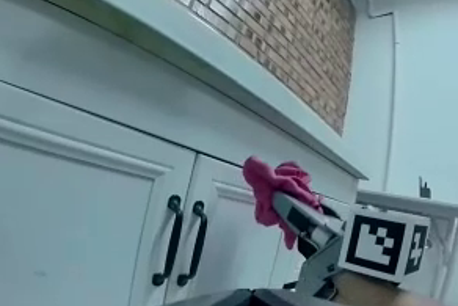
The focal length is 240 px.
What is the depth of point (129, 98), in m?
0.246
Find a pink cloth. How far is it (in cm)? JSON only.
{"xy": [287, 178], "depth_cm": 32.6}
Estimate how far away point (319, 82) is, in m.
1.452
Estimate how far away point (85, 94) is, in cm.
21.3
